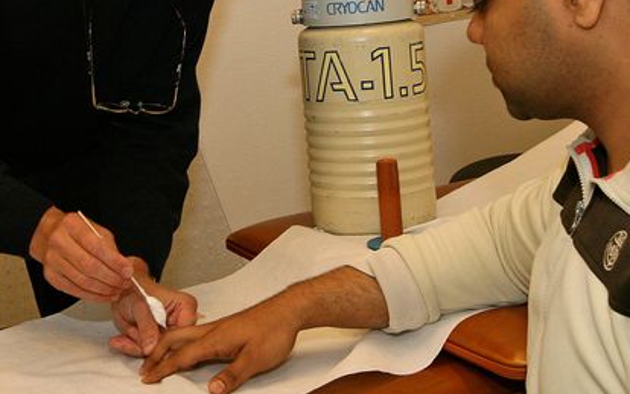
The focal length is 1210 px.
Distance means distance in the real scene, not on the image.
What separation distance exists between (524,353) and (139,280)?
0.47 meters

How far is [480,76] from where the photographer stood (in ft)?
9.11

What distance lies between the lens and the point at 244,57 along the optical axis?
8.15 ft

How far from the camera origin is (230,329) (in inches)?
54.1

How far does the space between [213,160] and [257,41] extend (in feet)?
0.86

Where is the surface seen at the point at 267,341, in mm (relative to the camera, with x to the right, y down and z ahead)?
(-54, 157, 1352)

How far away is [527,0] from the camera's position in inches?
42.8

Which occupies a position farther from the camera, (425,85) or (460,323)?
(425,85)

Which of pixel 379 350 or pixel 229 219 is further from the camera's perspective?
pixel 229 219

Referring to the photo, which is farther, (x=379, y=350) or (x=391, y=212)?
(x=391, y=212)

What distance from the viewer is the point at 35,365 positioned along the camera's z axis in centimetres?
141

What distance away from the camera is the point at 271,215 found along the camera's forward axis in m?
2.57

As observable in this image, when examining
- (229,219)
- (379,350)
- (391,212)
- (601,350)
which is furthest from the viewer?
(229,219)

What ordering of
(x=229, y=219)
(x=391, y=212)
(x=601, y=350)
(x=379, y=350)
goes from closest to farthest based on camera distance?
(x=601, y=350) → (x=379, y=350) → (x=391, y=212) → (x=229, y=219)

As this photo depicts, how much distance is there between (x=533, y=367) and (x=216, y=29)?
144cm

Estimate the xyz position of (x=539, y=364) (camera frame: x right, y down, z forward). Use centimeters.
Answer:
(19, 15, 112)

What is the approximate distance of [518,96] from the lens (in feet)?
3.71

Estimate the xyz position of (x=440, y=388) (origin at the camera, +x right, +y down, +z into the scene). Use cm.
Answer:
(13, 20, 131)

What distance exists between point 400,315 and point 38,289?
2.28 feet

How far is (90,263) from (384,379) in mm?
346

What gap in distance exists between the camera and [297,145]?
2572 mm

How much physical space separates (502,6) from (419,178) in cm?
73

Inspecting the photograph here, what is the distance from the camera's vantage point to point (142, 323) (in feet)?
4.71
